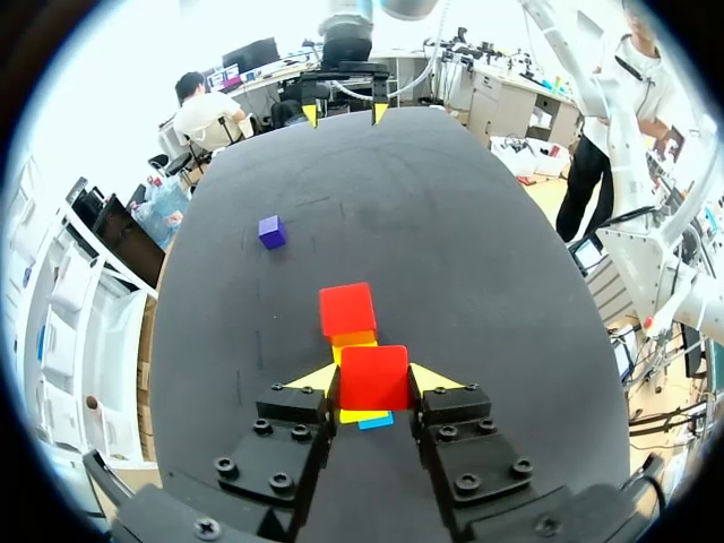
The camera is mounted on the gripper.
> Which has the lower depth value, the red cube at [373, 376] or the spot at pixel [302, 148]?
The red cube at [373, 376]
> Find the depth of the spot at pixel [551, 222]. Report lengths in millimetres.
1324 mm
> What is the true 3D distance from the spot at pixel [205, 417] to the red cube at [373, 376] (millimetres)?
261 mm
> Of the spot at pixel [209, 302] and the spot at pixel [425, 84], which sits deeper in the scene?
The spot at pixel [425, 84]
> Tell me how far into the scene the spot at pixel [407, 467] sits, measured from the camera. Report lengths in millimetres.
177 mm
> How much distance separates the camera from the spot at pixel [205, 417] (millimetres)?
199 mm
